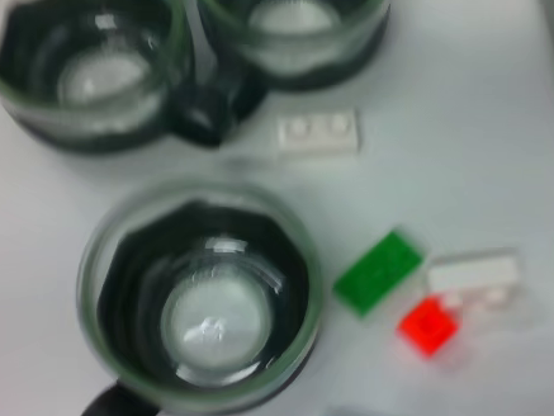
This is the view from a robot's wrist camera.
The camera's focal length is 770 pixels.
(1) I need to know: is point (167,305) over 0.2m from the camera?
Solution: yep
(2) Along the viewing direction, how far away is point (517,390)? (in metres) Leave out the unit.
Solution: 0.261
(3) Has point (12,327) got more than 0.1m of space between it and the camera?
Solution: yep
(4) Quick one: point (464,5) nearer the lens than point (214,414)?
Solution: nope
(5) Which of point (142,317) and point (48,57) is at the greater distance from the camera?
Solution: point (48,57)
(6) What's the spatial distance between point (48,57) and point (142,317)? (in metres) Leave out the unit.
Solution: 0.112
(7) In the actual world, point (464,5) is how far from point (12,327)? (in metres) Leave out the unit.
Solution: 0.223
